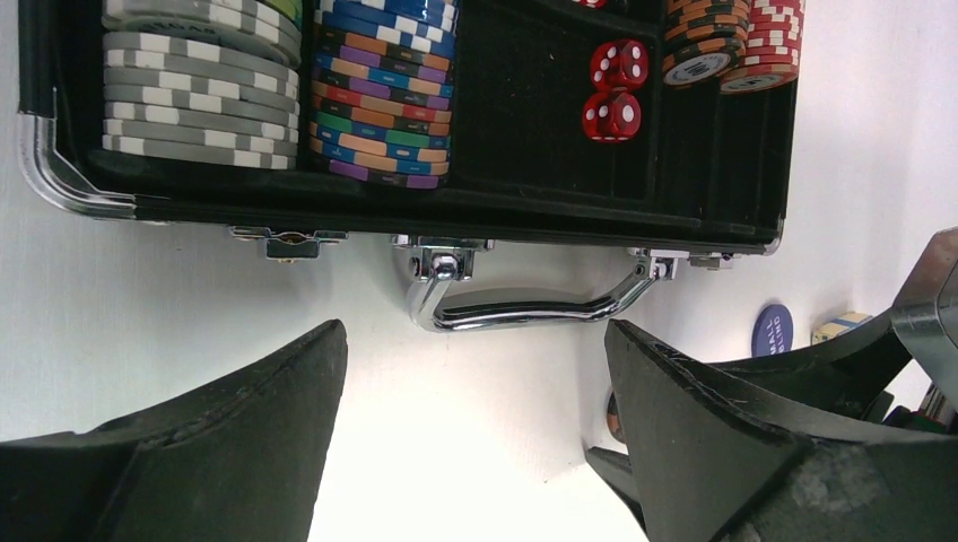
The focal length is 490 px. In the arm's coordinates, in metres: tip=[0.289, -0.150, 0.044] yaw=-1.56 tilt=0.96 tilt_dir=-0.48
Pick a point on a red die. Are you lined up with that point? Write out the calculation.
Red die: pixel (620, 59)
Spot straight below the gripper: (433, 318)
Error right in the image ≈ 0.079 m
Error up in the image ≈ 0.099 m
Image right, in the arm's axes = (cos(yaw), sin(yaw)) = (cos(-1.56), sin(-1.56)) = (0.011, -1.000)
Image up, in the arm's axes = (-sin(yaw), cos(yaw)) = (1.000, 0.011)
Move = error right × image right + error up × image up = 0.079 × (0.011, -1.000) + 0.099 × (1.000, 0.011) = (0.100, -0.078) m
New position = tip + move = (0.289, -0.150) + (0.100, -0.078) = (0.389, -0.228) m
Length of the move = √(0.100² + (-0.078)²) = 0.127 m
Lined up (within 0.02 m)? 0.127 ≥ 0.02, so no
